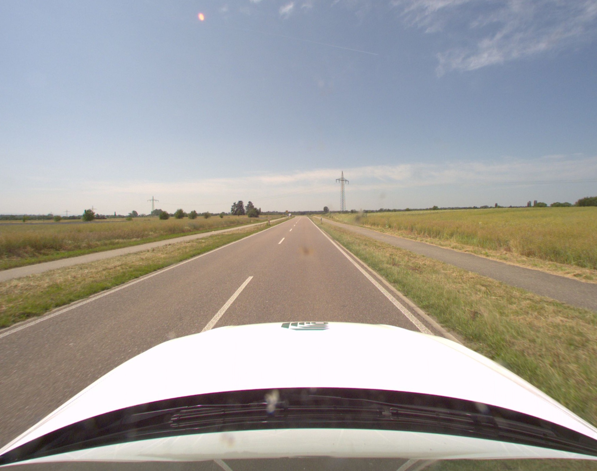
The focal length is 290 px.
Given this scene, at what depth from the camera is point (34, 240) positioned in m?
14.7

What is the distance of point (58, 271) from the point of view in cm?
916

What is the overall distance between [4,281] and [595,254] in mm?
17254

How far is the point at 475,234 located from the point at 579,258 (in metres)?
5.65

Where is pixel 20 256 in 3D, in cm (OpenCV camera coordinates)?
(-1274, 90, 1341)

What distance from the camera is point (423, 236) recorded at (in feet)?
68.4

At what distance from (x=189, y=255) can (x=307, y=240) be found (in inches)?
282

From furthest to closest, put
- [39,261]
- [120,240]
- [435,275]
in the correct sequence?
[120,240] → [39,261] → [435,275]

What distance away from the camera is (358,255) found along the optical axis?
10383 mm

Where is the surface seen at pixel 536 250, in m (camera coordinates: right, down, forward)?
(9.21, 0.54, 11.14)

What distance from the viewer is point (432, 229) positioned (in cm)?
2114

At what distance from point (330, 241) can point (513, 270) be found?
8.83 metres

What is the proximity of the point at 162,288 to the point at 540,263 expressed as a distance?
37.8ft

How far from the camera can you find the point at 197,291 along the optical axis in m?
5.95

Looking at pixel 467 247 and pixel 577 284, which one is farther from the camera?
pixel 467 247

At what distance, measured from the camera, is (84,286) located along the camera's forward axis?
6470mm

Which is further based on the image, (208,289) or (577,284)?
(577,284)

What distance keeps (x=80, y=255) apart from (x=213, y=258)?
882cm

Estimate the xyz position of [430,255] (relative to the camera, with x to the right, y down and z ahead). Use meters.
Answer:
(5.47, 0.81, 11.94)

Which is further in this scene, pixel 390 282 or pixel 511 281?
pixel 511 281

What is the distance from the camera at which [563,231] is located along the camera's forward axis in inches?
457

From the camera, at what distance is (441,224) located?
19606 millimetres

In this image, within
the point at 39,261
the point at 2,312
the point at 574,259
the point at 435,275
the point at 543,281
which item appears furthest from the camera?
the point at 39,261
